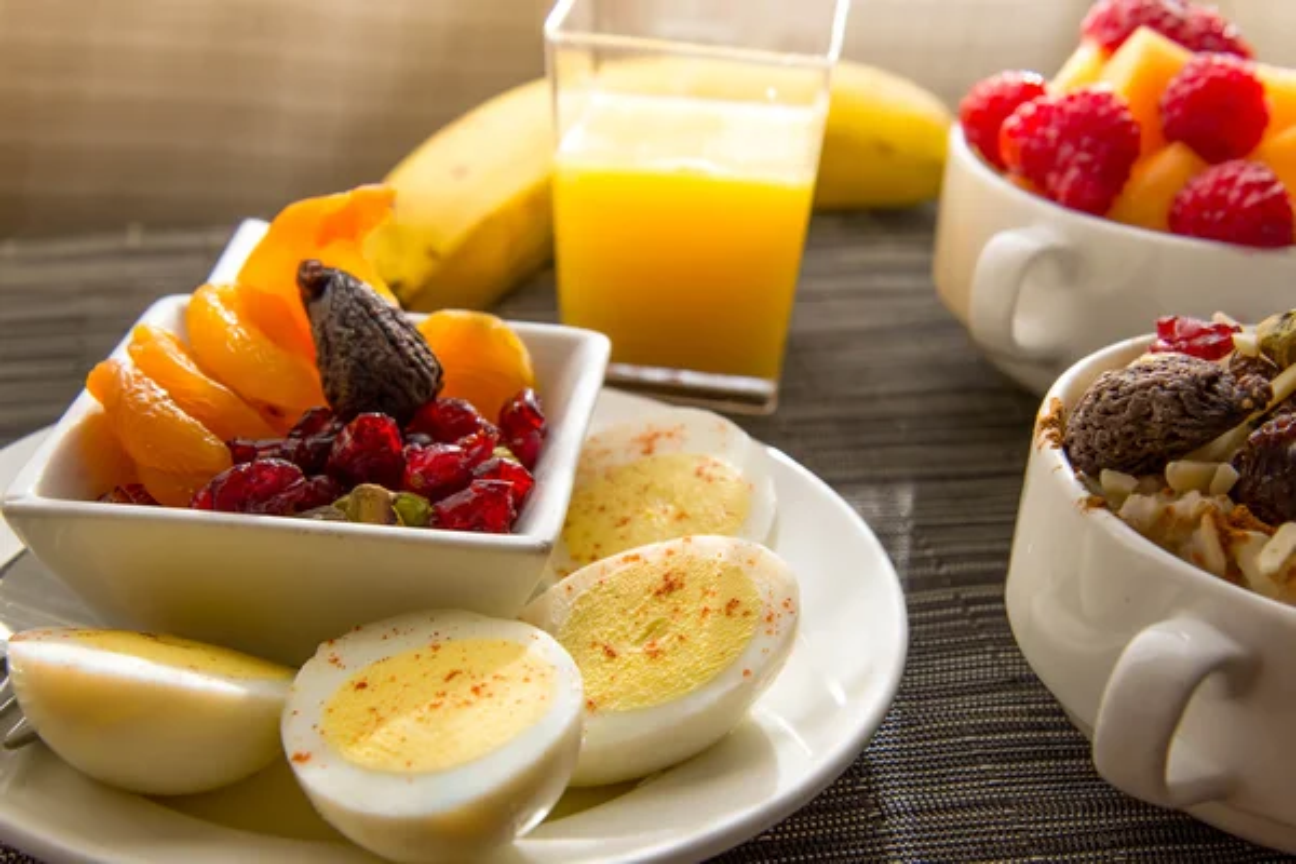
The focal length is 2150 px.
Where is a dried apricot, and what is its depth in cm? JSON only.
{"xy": [318, 243], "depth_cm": 44.2}
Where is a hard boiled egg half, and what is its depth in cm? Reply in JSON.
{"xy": [670, 646], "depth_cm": 37.9}
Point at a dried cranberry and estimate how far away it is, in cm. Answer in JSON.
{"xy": [247, 487], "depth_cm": 38.6}
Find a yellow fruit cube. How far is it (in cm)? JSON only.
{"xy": [1145, 78], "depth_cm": 49.5}
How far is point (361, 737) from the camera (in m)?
0.349
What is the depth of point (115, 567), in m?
0.379
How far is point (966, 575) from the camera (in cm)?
44.6
